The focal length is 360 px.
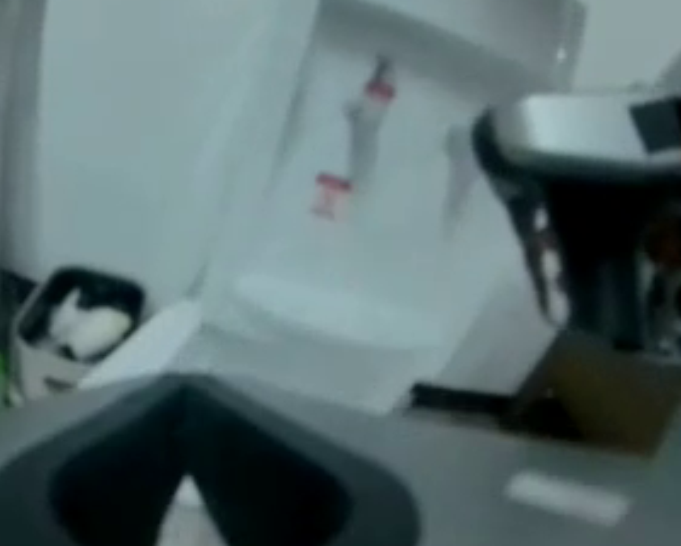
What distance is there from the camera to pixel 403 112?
343 millimetres

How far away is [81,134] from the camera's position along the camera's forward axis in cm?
49.4

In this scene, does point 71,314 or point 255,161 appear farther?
point 71,314

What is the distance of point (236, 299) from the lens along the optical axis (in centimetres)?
35.9

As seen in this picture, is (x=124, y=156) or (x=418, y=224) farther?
(x=124, y=156)

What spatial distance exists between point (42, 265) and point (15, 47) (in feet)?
1.508

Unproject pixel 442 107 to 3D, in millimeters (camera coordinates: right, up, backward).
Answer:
(106, 151, -349)

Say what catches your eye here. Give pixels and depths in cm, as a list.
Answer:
- dispenser [388,144]: 35.5 cm

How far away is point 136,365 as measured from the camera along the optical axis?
273 millimetres

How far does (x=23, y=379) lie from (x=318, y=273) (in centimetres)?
46.7

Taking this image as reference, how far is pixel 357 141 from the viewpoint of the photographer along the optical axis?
34.5 centimetres

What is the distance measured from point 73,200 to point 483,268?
668 millimetres

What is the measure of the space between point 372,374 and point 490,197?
247 mm

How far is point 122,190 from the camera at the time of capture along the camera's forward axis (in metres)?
0.564

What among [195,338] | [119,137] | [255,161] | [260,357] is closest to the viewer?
[255,161]

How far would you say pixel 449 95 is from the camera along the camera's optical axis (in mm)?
344

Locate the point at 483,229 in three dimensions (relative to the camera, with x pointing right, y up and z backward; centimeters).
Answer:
(15.6, 4.3, -41.9)

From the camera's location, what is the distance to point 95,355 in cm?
48.7
